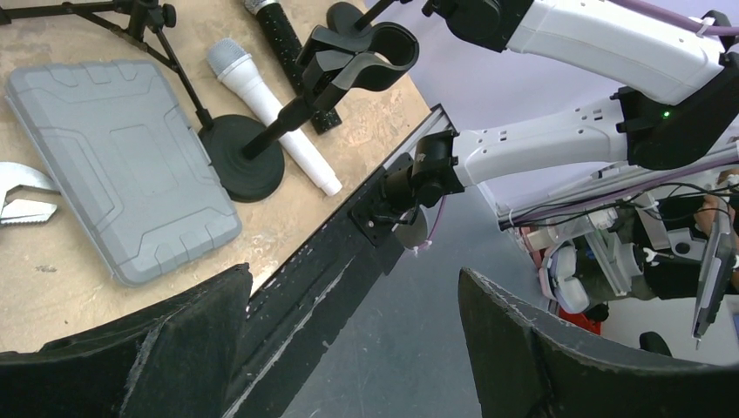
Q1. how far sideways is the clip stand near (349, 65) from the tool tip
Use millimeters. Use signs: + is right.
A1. -10

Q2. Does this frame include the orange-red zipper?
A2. Nope

